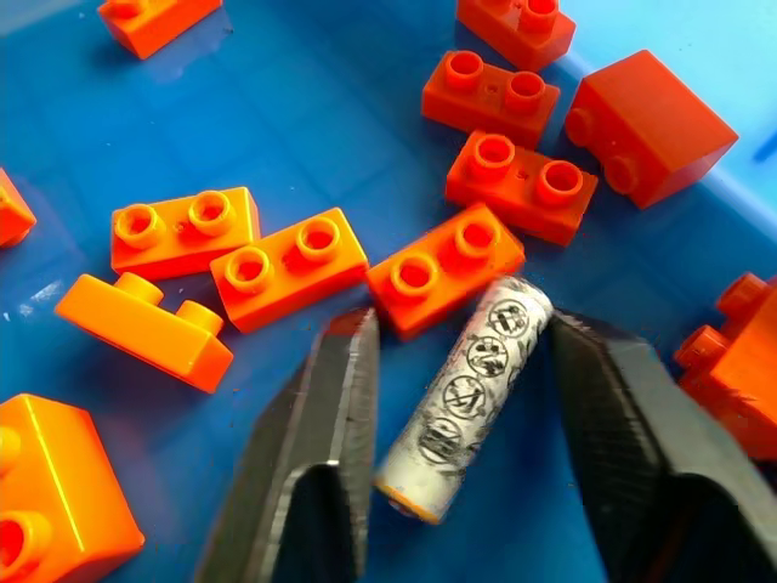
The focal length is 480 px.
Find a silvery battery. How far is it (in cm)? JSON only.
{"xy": [421, 470], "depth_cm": 8.1}
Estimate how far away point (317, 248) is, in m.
0.11
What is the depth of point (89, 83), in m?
0.14
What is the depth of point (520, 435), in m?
0.10
